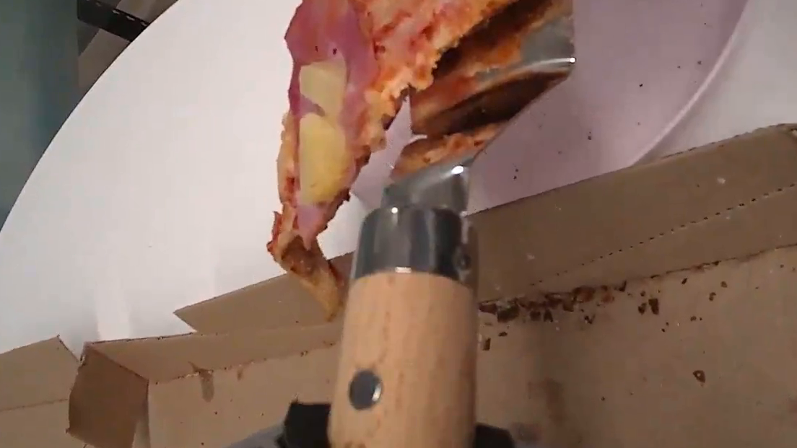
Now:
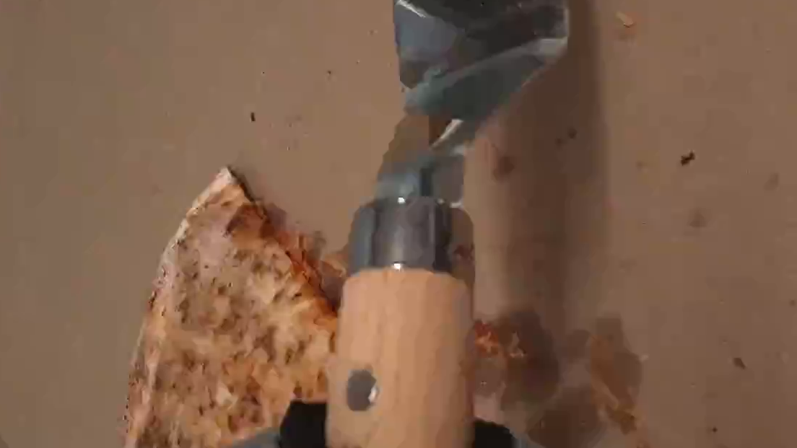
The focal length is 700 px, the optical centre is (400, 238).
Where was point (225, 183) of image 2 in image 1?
out of view
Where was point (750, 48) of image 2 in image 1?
out of view
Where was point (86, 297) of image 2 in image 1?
out of view
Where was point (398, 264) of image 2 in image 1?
moved
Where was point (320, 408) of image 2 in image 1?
on the gripper
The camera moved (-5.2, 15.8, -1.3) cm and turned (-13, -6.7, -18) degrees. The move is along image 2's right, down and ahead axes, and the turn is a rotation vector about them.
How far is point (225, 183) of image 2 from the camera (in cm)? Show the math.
Match in image 1: out of view, so can't triangulate
Estimated depth ≈ 35.3 cm
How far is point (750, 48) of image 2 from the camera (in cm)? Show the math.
Match in image 1: out of view, so can't triangulate
Estimated depth ≈ 20.3 cm
